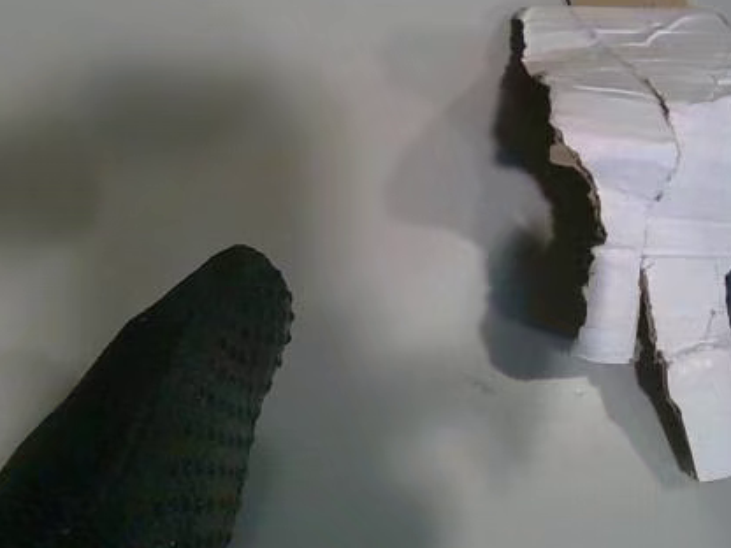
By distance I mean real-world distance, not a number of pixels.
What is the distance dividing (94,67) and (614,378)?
5.39 inches

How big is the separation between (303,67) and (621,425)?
0.377 ft

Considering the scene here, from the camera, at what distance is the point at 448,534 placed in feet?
0.489

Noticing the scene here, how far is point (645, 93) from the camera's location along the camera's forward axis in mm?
161

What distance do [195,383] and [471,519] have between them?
9.6 centimetres

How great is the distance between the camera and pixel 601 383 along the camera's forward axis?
0.174m

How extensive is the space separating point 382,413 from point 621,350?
53 mm

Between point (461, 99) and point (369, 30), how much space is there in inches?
1.13

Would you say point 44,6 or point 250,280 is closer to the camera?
point 250,280

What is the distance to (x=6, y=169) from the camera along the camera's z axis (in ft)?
0.442

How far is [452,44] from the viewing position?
7.37 inches

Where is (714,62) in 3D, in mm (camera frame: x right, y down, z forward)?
(92, -56, 178)

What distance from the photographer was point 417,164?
6.68 inches

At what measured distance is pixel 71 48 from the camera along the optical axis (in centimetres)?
14.5

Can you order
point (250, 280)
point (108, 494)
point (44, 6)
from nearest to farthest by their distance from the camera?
point (108, 494) < point (250, 280) < point (44, 6)

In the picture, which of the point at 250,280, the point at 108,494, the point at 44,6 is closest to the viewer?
the point at 108,494

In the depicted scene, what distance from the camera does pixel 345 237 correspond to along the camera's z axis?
0.156 meters

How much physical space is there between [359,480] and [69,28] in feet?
0.349

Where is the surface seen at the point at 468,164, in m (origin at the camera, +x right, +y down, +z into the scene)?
(0.026, -0.027, 0.176)

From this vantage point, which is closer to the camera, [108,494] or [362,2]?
[108,494]

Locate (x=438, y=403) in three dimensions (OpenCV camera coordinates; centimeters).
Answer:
(1.6, 2.8, 15.5)

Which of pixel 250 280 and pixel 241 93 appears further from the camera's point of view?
pixel 241 93

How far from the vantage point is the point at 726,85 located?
6.64 inches
